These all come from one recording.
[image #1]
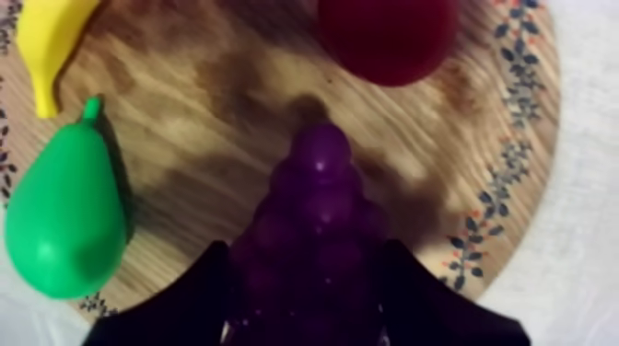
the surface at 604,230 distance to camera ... 6.4 in
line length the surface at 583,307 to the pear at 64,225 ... 11.4 in
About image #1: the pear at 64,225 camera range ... 4.4 in
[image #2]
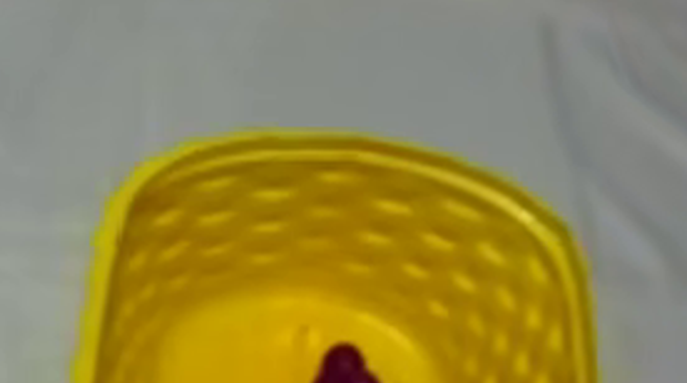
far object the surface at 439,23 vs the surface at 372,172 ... the surface at 439,23
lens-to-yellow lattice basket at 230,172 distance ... 14.2 in
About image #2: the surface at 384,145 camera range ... 14.4 in
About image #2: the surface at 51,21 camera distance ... 20.0 in
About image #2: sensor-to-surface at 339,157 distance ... 14.5 in
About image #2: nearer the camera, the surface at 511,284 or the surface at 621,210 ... the surface at 511,284
